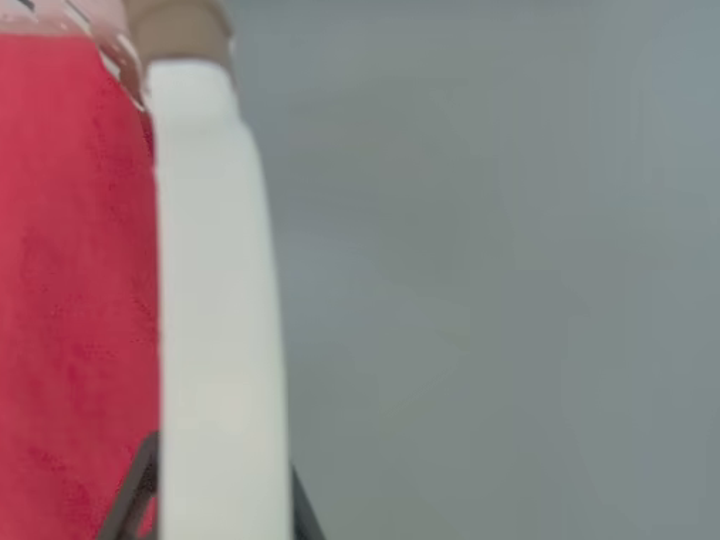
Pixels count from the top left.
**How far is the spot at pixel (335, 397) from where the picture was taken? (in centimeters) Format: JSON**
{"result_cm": 32.0}

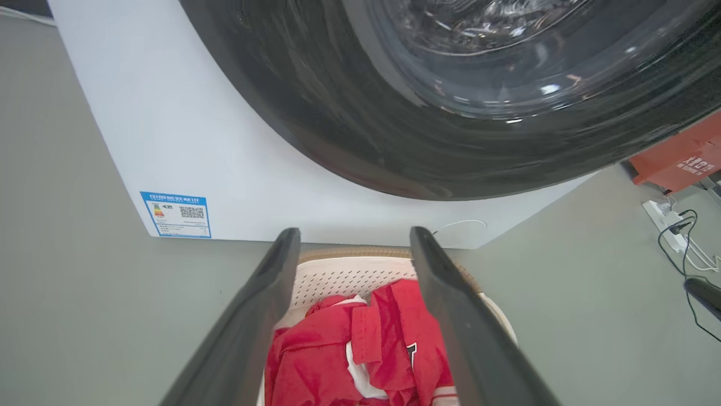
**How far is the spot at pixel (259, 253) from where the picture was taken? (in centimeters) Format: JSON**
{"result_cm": 43.8}

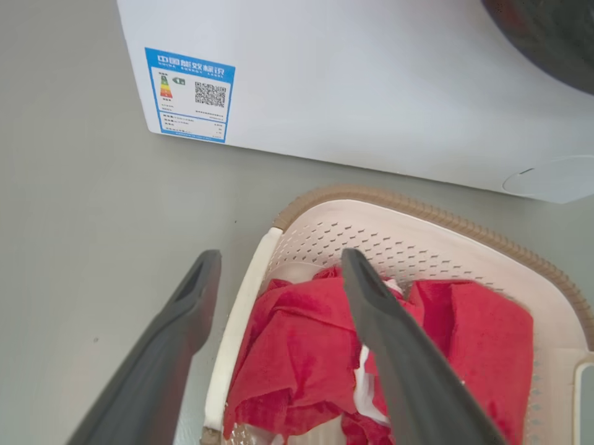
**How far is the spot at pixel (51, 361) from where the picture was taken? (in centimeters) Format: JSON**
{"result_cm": 25.9}

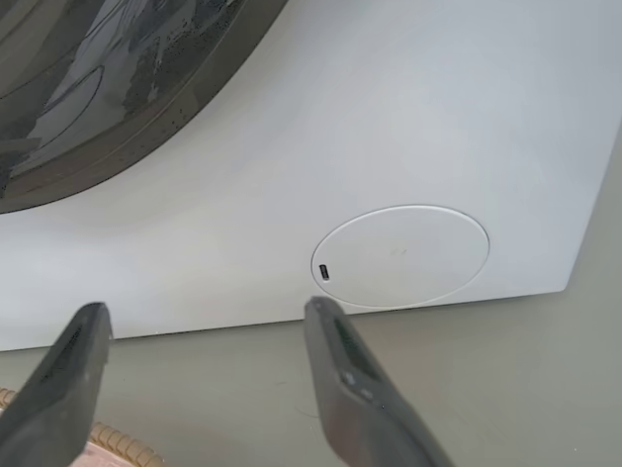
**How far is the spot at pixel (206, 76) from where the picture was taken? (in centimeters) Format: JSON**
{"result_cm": 17.8}

